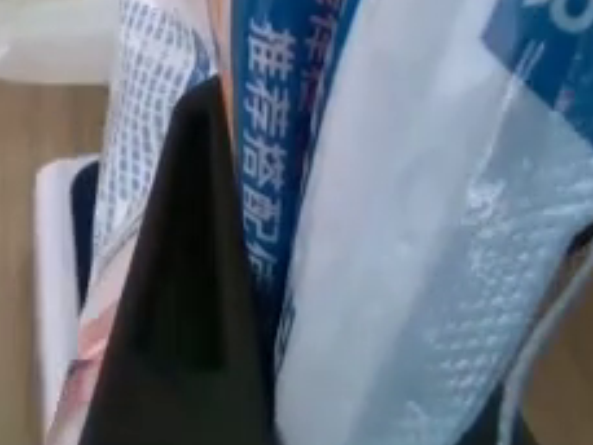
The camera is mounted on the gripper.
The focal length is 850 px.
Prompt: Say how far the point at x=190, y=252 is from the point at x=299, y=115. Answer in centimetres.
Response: 2.1 cm

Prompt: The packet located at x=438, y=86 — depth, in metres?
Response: 0.063 m

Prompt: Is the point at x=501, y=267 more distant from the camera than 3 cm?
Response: yep

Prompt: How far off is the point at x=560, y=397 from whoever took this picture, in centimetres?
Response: 32.8 cm

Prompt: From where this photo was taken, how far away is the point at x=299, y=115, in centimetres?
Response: 8.4 cm

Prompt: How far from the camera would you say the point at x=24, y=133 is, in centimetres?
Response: 31.8 cm

